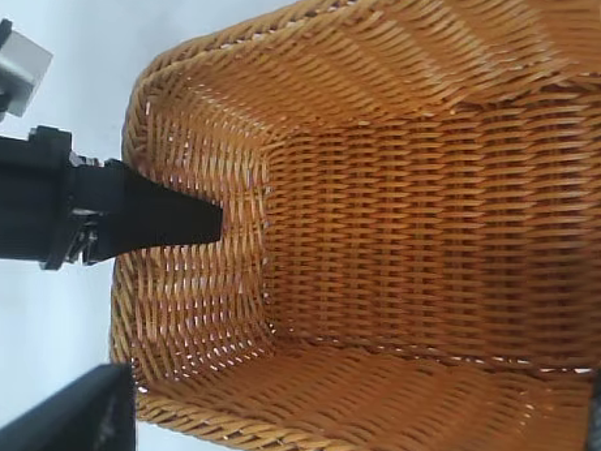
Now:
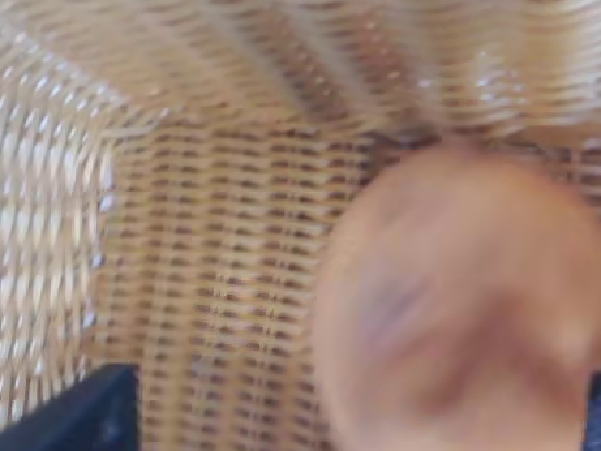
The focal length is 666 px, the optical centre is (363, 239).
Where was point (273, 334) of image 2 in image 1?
[357, 245]
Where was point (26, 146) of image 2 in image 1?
[221, 162]
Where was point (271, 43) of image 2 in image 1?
[322, 77]
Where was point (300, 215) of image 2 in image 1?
[365, 174]
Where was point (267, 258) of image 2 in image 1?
[350, 203]
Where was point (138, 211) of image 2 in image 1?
[283, 191]
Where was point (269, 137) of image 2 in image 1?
[346, 132]
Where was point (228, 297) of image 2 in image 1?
[332, 230]
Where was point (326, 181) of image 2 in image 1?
[377, 151]
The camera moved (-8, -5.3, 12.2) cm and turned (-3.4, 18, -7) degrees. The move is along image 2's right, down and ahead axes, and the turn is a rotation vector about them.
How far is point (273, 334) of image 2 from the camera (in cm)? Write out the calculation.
Match in image 1: (357, 245)
Lens distortion: small
Without the rotation = (357, 245) rotated by (3.4, -18, 7) degrees = (142, 190)
Shift in y = 190 - 334 = -144 px
Pixels from centre = 190 - 239 = -49 px
Depth = (focal length * move down - pixels from centre * move ahead) / shift = (666 * (-5.3) - (-49) * 12.2) / (-144) = (-3529.8 - (-597.8)) / (-144) = -2932 / (-144) = 20.4 cm
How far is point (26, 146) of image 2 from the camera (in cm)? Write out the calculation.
Match in image 1: (221, 162)
Lens distortion: small
Without the rotation = (221, 162) rotated by (3.4, -18, 7) degrees = (-9, 76)
Shift in y = 76 - 146 = -70 px
Pixels from centre = 76 - 239 = -163 px
Depth = (focal length * move down - pixels from centre * move ahead) / shift = (666 * (-5.3) - (-163) * 12.2) / (-70) = (-3529.8 - (-1988.6)) / (-70) = -1541.2 / (-70) = 22.0 cm
